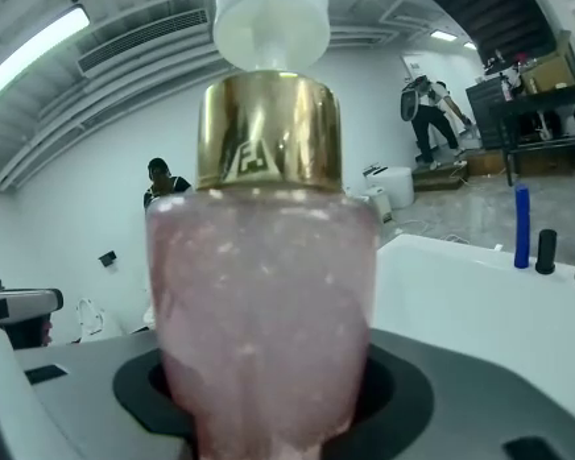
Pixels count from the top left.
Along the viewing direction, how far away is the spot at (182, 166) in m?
2.02 meters
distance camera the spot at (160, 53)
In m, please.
1.35 meters
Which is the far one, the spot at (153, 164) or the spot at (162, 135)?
the spot at (162, 135)
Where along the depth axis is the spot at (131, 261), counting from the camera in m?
1.90 meters
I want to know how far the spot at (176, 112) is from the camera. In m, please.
1.93 meters
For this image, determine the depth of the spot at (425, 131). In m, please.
2.38 meters
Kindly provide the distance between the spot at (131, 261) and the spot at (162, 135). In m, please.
1.51 meters
